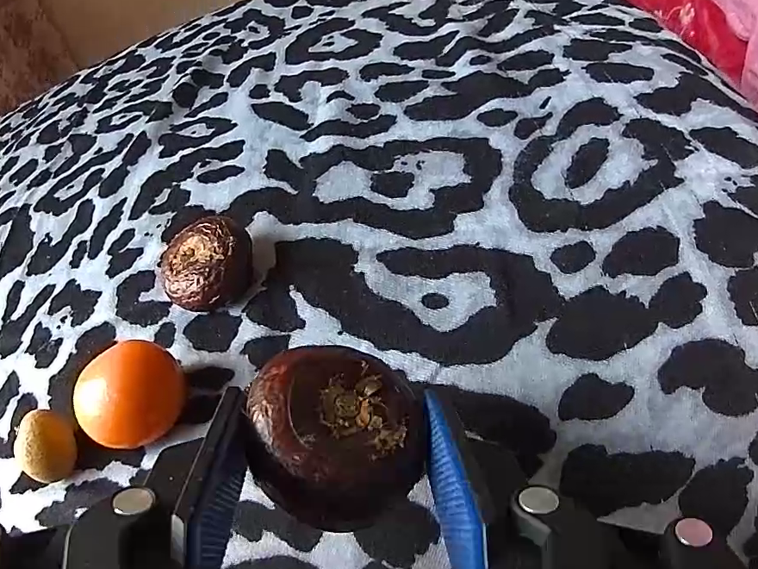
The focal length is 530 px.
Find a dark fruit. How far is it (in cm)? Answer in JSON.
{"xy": [338, 440], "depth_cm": 10.5}
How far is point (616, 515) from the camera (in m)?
0.11
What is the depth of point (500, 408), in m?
0.14
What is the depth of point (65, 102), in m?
0.46
